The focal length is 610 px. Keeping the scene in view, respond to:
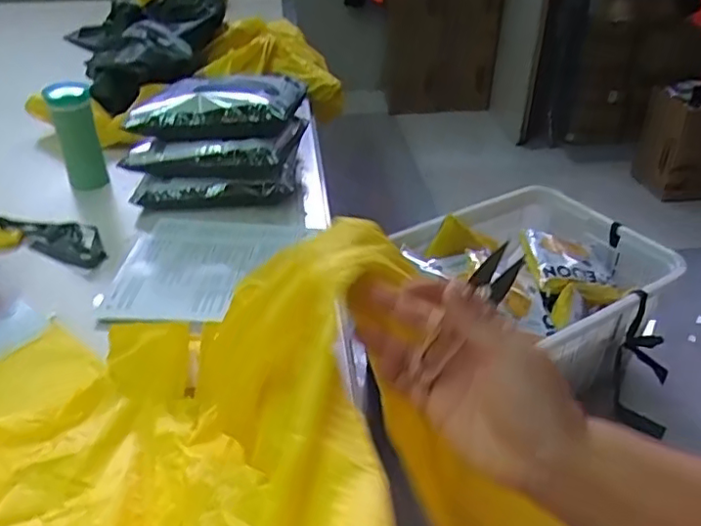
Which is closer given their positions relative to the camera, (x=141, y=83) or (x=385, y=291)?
(x=385, y=291)

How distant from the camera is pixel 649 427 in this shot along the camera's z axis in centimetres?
190.6

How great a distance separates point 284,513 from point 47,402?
59.2cm

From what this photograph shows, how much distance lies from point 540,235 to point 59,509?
1.763m

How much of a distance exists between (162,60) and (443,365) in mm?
1170

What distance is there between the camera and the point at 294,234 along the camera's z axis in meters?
1.030

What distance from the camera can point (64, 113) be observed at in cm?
105.9

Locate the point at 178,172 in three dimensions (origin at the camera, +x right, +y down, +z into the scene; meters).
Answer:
(-0.303, -0.159, 1.068)

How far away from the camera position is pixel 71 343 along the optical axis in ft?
2.562

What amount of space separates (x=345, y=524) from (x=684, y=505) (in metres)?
0.194

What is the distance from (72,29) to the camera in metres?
2.085

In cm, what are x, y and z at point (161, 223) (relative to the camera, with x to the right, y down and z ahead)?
(-32.9, -6.9, 105.9)

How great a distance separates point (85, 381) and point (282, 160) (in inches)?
19.23

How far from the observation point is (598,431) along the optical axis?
340 millimetres

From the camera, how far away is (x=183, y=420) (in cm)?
64.9

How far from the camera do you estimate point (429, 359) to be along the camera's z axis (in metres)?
0.384

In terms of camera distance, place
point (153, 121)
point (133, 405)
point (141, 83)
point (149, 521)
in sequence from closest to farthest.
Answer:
point (149, 521) < point (133, 405) < point (153, 121) < point (141, 83)

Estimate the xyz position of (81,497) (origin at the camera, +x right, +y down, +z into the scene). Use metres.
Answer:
(-0.258, 0.225, 0.584)

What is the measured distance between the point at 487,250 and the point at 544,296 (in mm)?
281

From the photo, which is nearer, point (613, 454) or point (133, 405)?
point (613, 454)

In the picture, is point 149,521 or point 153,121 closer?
point 149,521

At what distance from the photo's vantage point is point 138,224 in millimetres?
1090

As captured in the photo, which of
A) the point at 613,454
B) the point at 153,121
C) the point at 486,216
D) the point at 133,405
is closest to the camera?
the point at 613,454
